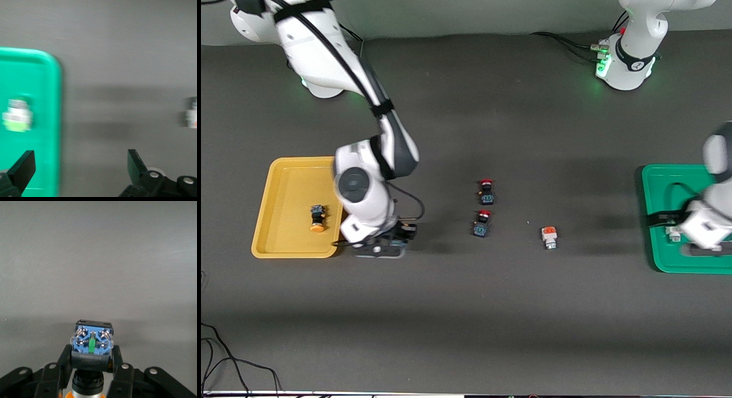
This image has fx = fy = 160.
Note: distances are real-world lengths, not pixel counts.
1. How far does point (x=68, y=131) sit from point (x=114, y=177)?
around 0.154 m
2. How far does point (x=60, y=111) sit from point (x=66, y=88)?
around 0.050 m
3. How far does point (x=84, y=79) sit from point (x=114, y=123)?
around 0.111 m
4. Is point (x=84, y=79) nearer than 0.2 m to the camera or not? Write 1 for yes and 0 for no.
0
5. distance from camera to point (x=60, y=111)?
around 0.318 m
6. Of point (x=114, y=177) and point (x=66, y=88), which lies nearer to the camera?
point (x=66, y=88)
